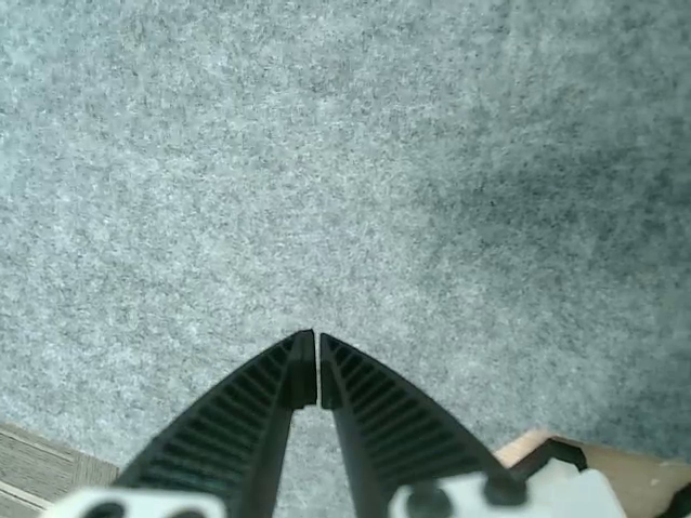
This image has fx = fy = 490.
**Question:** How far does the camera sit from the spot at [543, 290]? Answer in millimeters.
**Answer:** about 188mm

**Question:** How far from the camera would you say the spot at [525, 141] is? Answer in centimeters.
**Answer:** about 18.2cm

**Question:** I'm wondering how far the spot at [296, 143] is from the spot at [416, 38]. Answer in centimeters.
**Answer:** about 6.1cm

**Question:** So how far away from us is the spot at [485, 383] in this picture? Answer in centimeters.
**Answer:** about 19.8cm

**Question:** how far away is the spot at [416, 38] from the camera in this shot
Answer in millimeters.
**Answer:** about 184mm

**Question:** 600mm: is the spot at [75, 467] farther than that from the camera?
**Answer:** yes

